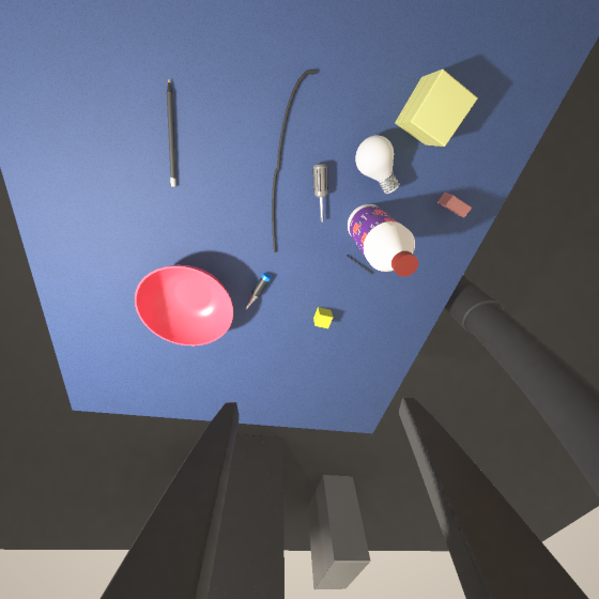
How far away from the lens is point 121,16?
0.348 meters

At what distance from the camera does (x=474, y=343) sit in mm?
1932

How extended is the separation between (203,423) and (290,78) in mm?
2335

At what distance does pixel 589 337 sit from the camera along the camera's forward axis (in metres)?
1.970

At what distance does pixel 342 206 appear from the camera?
1.597ft

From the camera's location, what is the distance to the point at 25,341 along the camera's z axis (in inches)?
66.49

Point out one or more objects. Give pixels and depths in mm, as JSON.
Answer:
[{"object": "block", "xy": [435, 108], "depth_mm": 366}, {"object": "pen", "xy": [171, 135], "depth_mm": 410}, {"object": "bowl", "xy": [184, 305], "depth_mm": 565}, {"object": "screwdriver", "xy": [320, 184], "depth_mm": 444}, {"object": "bulb", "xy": [378, 162], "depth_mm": 402}, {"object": "bottle", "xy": [383, 240], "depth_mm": 371}]

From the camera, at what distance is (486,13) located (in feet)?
1.207

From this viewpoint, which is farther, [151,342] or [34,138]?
[151,342]

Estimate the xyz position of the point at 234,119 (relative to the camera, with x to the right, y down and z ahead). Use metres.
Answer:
(-0.096, -0.267, 0.411)

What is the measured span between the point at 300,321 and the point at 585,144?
1.714 metres

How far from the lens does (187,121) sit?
409 millimetres

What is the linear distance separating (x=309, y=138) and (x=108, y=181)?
1.073ft

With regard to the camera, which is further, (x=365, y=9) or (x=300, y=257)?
(x=300, y=257)

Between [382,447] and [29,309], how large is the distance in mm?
2801

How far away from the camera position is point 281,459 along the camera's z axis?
219.2 cm

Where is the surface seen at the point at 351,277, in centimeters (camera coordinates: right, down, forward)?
(10.5, -4.4, 56.0)

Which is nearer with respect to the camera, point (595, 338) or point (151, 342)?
point (151, 342)
